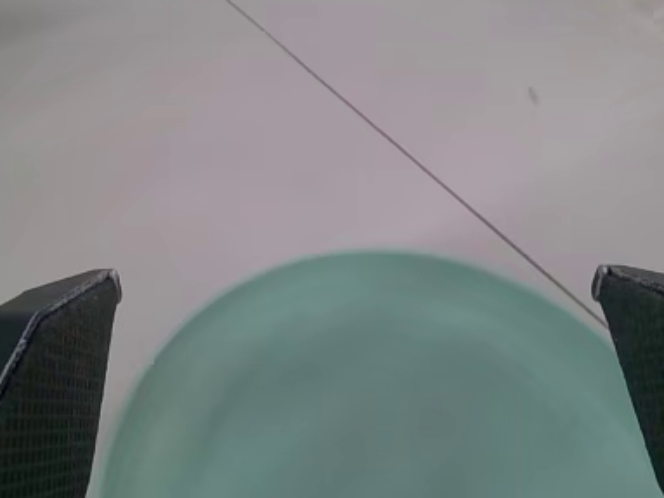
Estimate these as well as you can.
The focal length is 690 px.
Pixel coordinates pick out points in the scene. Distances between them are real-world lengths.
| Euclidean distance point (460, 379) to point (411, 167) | 12.1 cm |
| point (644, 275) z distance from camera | 10.0 cm |
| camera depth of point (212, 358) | 24.3 cm |
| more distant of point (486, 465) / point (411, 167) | Point (411, 167) |
